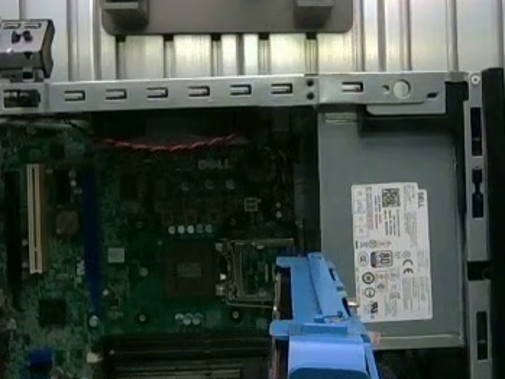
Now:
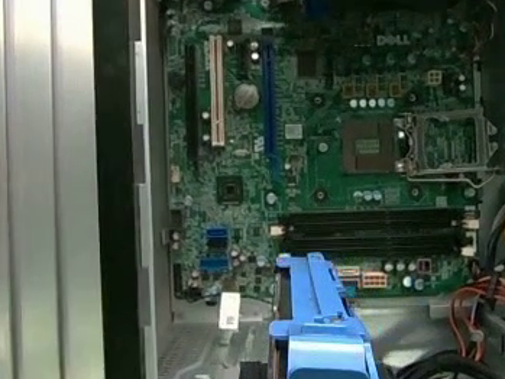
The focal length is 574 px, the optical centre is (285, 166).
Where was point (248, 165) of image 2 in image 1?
[71, 288]
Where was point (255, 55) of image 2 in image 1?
[73, 183]
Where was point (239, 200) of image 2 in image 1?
[62, 323]
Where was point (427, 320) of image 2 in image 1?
out of view
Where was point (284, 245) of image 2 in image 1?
[105, 367]
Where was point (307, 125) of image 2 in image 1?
[129, 249]
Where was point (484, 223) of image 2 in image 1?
hidden
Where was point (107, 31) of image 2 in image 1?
out of view
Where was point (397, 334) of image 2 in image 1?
out of view
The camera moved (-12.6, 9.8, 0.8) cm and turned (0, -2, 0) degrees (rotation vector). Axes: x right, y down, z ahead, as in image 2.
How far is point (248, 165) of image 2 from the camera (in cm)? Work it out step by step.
Match in image 1: (71, 288)
Lens distortion: small
Without the rotation = (71, 288) rotated by (0, 2, 0) degrees = (94, 287)
Parallax in x = 94 - 248 = -154 px
Pixels from centre = 94 - 285 = -191 px
Depth = (focal length · move right - pixels from centre · move ahead) / parallax = (574 · (-12.6) - (-191) · 0.8) / (-154) = (-7232.4 - (-152.8)) / (-154) = -7079.6 / (-154) = 46.0 cm
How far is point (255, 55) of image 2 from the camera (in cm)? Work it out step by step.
Match in image 1: (73, 183)
Lens distortion: small
Without the rotation = (73, 183) rotated by (0, 2, 0) degrees = (95, 183)
Parallax in x = 95 - 255 = -160 px
Pixels from centre = 95 - 285 = -190 px
Depth = (focal length · move right - pixels from centre · move ahead) / parallax = (574 · (-12.6) - (-190) · 0.8) / (-160) = (-7232.4 - (-152)) / (-160) = -7080.4 / (-160) = 44.3 cm
